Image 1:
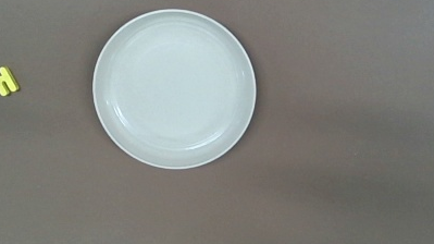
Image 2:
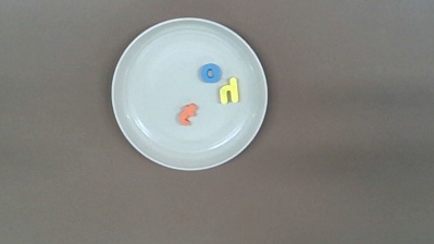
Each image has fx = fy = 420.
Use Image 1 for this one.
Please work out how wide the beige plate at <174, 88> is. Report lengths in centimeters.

20.0 cm

